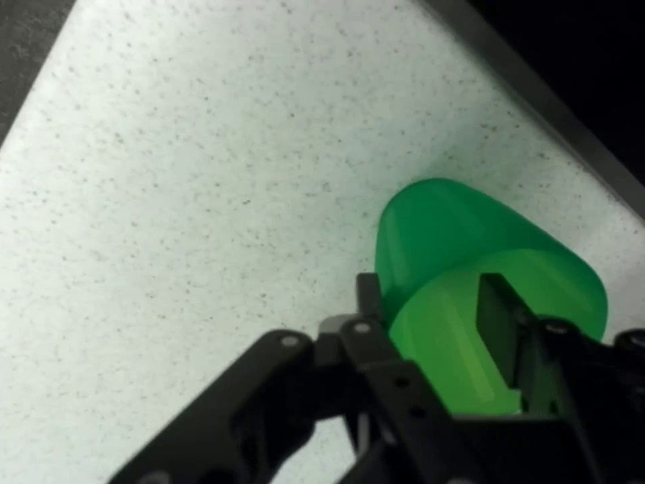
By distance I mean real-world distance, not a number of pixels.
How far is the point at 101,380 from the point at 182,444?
0.204 metres

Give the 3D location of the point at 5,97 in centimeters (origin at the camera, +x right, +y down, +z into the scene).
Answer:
(-68.3, -31.1, 108.7)

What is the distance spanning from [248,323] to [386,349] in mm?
147

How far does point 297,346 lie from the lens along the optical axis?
0.384 ft

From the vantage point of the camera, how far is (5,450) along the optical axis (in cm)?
28.9

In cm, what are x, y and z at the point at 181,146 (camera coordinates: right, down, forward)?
(-5.7, -3.8, 20.1)

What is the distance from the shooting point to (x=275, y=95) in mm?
193

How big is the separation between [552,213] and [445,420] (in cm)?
17.6

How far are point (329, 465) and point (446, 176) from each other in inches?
8.27

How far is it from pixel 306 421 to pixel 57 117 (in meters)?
0.152

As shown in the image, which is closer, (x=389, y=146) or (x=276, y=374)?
(x=276, y=374)

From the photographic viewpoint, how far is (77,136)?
197mm

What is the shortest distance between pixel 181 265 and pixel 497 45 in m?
0.163

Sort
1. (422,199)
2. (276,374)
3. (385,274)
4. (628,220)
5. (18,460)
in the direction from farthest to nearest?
1. (18,460)
2. (628,220)
3. (422,199)
4. (385,274)
5. (276,374)

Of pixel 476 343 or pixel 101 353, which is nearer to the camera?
pixel 476 343

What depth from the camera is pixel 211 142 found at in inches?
7.93

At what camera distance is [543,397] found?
0.110 m

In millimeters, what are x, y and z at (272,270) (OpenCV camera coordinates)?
(-24, 14, 235)

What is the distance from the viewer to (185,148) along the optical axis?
202 millimetres

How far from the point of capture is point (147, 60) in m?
0.184

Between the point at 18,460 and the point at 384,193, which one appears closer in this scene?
the point at 384,193

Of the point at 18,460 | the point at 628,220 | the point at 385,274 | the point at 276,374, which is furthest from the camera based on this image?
the point at 18,460

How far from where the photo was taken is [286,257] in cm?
23.2
